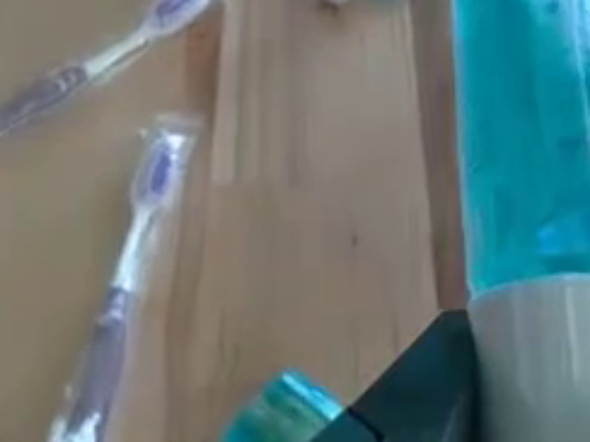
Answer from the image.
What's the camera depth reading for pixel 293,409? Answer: The depth of pixel 293,409 is 10.2 inches.
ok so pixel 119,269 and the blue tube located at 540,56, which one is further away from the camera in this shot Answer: Of pixel 119,269 and the blue tube located at 540,56, the one with the larger depth is pixel 119,269.
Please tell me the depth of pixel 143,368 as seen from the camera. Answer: Pixel 143,368 has a depth from the camera of 11.3 inches.
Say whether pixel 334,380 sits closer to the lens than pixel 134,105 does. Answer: Yes
